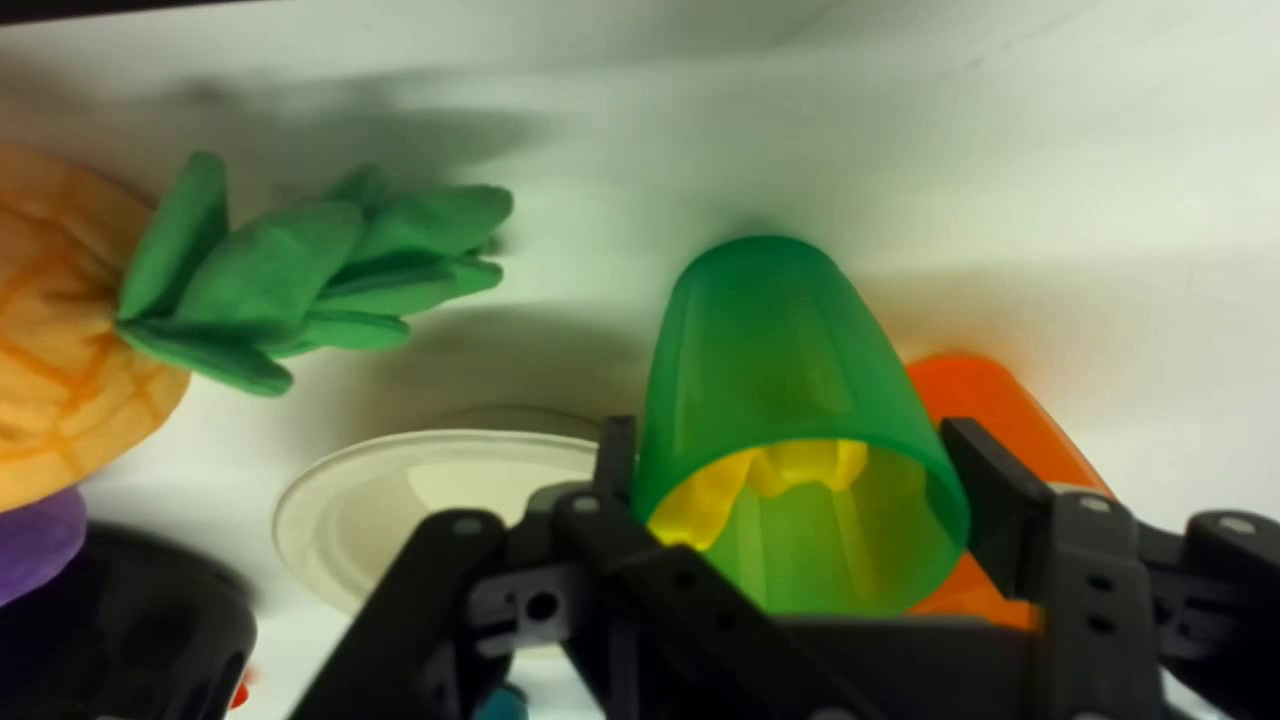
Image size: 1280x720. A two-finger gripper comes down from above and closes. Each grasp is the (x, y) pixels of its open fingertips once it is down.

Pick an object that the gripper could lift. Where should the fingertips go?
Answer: [[243, 412], [392, 484]]

